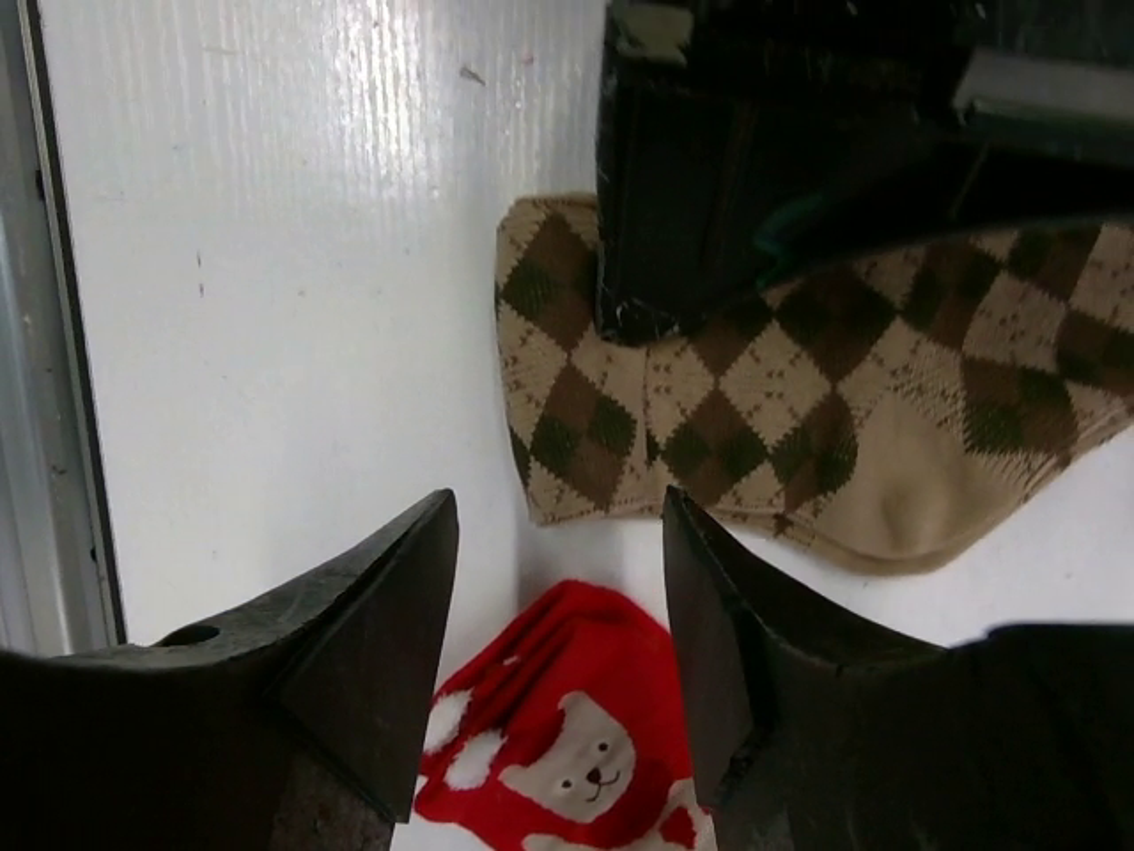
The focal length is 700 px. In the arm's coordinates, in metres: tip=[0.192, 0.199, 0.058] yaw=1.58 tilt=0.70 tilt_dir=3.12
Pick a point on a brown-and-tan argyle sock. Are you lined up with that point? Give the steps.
Brown-and-tan argyle sock: at (872, 412)
Going straight down, the gripper lands at: (558, 484)
Offset right in the image: about 0.084 m
Offset up in the image: about 0.014 m
Image right, in the arm's axes = (cos(yaw), sin(yaw)) = (cos(1.58), sin(1.58)) = (-0.009, 1.000)
Image up, in the arm's axes = (-sin(yaw), cos(yaw)) = (-1.000, -0.009)
Move = offset right * image right + offset up * image up = 0.084 * (-0.009, 1.000) + 0.014 * (-1.000, -0.009) = (-0.015, 0.084) m
Target = tip + move = (0.192, 0.199) + (-0.015, 0.084) = (0.177, 0.283) m
Length of the move = sqrt((-0.015)^2 + 0.084^2) = 0.085 m
Lined up (within 0.02 m)? 0.085 >= 0.02, so no
